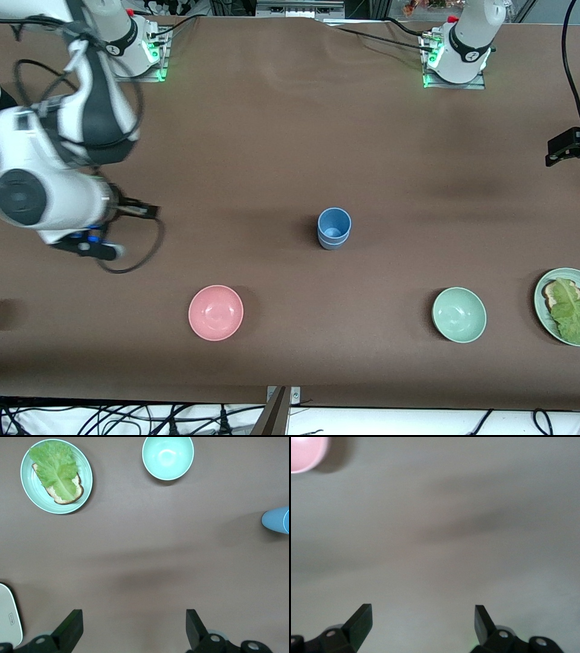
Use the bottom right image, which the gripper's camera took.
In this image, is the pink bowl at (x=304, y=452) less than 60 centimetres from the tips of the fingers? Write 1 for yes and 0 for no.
1
